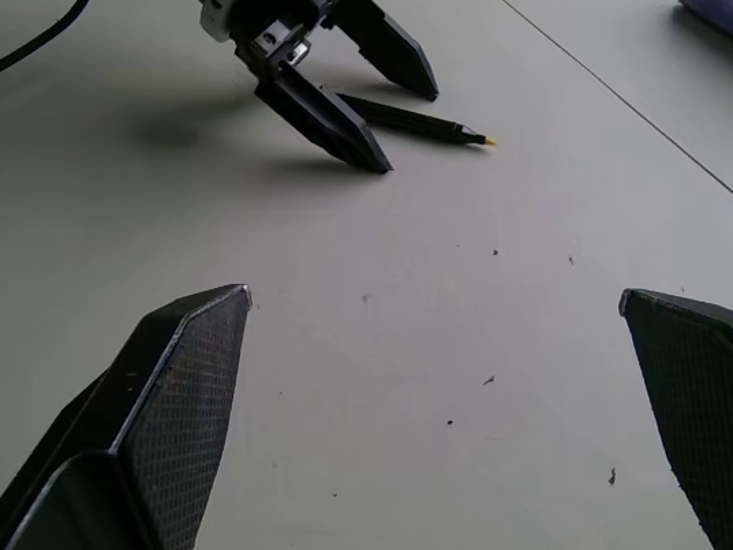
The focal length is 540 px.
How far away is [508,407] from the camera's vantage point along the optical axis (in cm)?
20.5

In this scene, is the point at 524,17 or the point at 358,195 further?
the point at 524,17

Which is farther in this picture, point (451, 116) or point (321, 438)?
point (451, 116)

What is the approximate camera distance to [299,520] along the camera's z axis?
0.177 meters

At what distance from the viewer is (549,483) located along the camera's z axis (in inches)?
7.39

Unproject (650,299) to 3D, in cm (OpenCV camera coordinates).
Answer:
(5.0, 0.4, 9.4)

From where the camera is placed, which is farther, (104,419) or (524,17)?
(524,17)

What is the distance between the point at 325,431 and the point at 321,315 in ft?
0.169

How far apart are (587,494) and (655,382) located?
11.2cm

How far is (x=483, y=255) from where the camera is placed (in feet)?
0.838

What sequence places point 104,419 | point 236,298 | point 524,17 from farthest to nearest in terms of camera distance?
point 524,17 → point 236,298 → point 104,419

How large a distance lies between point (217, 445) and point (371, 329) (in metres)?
0.145

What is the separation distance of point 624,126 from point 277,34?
0.718 ft

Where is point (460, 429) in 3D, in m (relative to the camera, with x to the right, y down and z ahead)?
(0.035, 0.057, 0.198)

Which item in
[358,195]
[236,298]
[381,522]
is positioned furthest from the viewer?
[358,195]

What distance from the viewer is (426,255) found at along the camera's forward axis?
0.832ft

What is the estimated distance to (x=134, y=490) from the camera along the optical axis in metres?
0.060

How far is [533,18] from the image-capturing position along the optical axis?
419mm

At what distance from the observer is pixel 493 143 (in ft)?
1.021

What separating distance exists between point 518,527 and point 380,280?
0.113m

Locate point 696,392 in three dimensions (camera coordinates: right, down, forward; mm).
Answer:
(49, 17, 80)

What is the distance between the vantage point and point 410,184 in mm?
284

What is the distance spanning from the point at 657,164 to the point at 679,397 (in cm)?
27.3
